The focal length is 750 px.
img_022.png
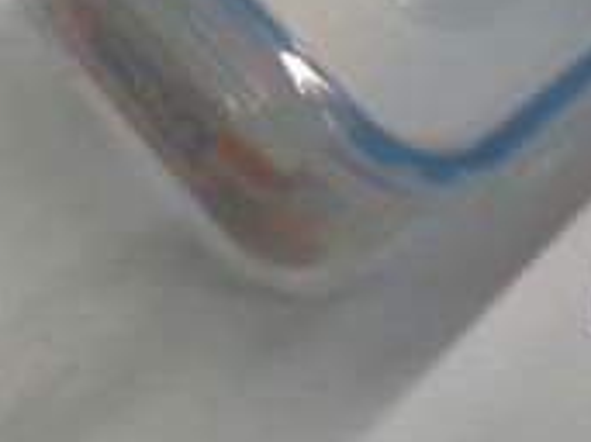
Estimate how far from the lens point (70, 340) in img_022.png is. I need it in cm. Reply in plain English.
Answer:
Close to 15.1 centimeters.
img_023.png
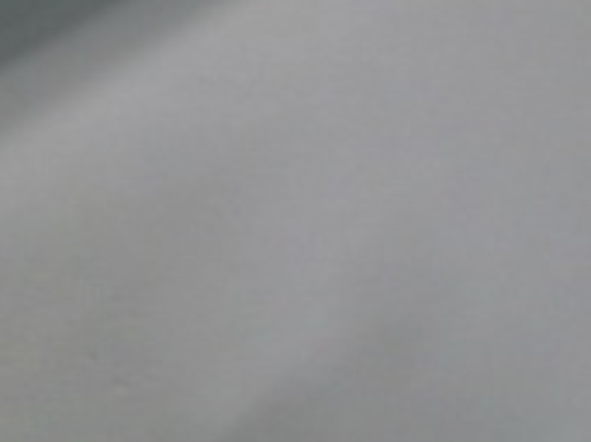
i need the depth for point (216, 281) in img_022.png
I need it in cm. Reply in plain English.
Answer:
Roughly 16.7 centimeters.
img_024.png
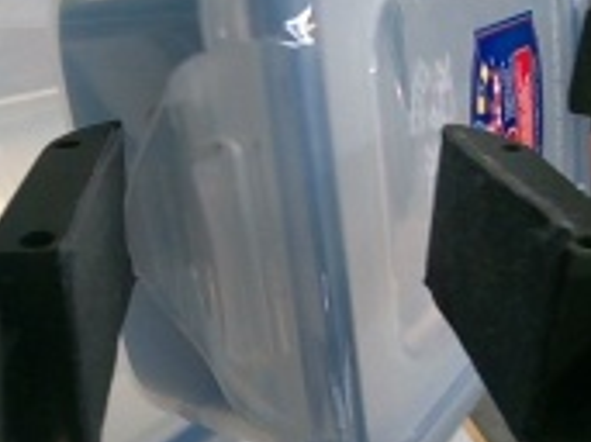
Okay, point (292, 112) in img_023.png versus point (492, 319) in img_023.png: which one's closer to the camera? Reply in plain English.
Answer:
Point (492, 319) in img_023.png is nearer.
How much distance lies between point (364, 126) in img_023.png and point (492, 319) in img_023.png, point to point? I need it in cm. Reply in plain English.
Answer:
My estimate is 6.6 centimeters.
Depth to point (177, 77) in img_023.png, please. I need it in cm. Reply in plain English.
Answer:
Its depth is about 22.2 centimeters.
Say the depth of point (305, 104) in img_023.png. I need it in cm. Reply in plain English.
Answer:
I'd say 21.7 centimeters.
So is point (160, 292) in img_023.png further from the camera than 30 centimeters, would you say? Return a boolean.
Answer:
false
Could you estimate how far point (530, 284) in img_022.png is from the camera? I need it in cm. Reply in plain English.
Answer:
Roughly 19.6 centimeters.
